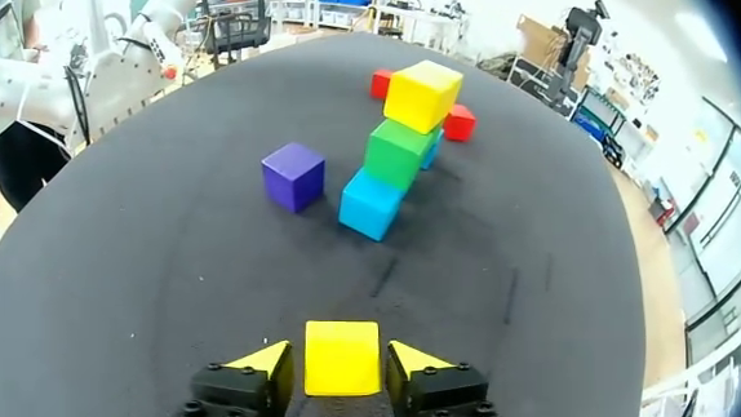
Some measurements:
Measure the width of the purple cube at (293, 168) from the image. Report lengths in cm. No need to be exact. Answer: About 4cm across.
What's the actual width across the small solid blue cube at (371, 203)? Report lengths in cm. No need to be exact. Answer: 3cm or so.
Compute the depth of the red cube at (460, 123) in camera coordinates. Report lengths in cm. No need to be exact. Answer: 24cm.
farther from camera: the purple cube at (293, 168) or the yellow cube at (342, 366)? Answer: It would be the purple cube.
